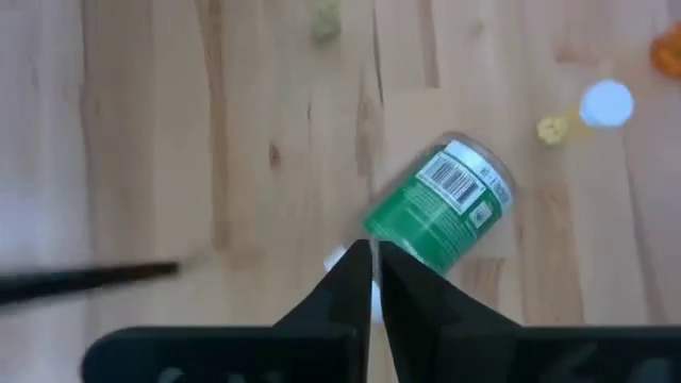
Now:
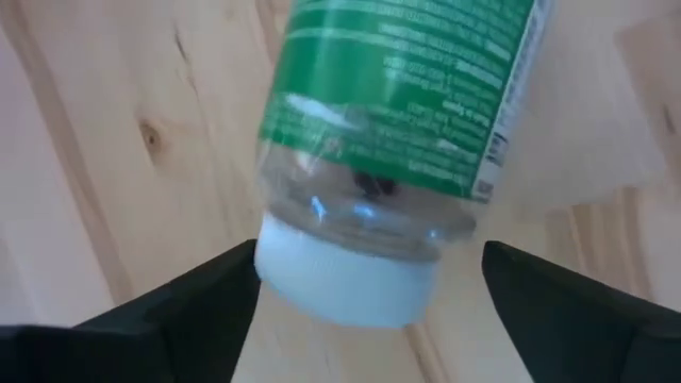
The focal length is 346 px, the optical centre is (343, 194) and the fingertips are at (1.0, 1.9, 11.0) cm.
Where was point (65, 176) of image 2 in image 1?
[211, 156]
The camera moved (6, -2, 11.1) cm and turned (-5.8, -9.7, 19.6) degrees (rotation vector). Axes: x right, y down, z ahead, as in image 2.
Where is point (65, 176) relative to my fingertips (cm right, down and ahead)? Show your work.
Match in image 1: (211, 156)
Lens distortion: small
With the camera's turn undone = (211, 156) rotated by (5.8, 9.7, -19.6) degrees = (262, 159)
Shift in x = 262 - 65 = 197 px
Pixels from centre = 262 - 343 = -81 px
Depth = (focal length * move right - pixels from centre * move ahead) / shift = (346 * 6 - (-81) * 11.1) / 197 = (2076 - (-899.1)) / 197 = 2975.1 / 197 = 15.1 cm
Right of the camera: about -12.3 cm
Down from the camera: about -0.8 cm
From the fingertips = (right, down, depth) - fingertips = (-12.3, -0.8, 15.1) - (1.0, 1.9, 11.0) = (-13.3, -2.7, 4.1) cm
Between the fingers? no
